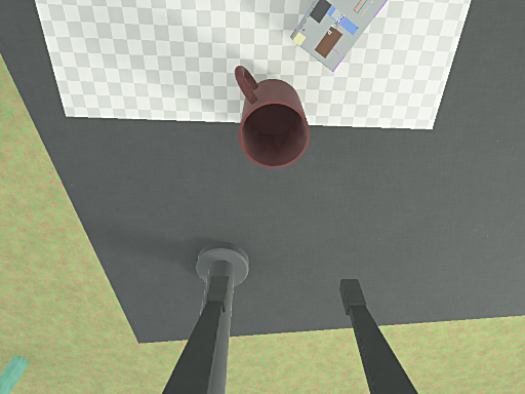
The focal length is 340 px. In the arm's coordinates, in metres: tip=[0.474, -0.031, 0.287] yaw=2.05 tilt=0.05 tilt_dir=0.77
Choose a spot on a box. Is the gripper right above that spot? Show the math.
Box: at (334, 28)
Where the gripper would land: (271, 97)
Error right in the picture ~ 0.066 m
Error up in the picture ~ 0.085 m
Picture right, in the arm's axes = (cos(yaw), sin(yaw)) = (cos(2.05), sin(2.05)) = (-0.461, 0.887)
Picture up, in the arm's axes = (-sin(yaw), cos(yaw)) = (-0.887, -0.461)
Move = error right * picture right + error up * picture up = 0.066 * (-0.461, 0.887) + 0.085 * (-0.887, -0.461) = (-0.106, 0.019) m
Goal = tip + move = (0.474, -0.031) + (-0.106, 0.019) = (0.368, -0.012) m
Length of the move = sqrt((-0.106)**2 + 0.019**2) = 0.108 m
Lined up (within 0.02 m)? 0.108 >= 0.02, so no
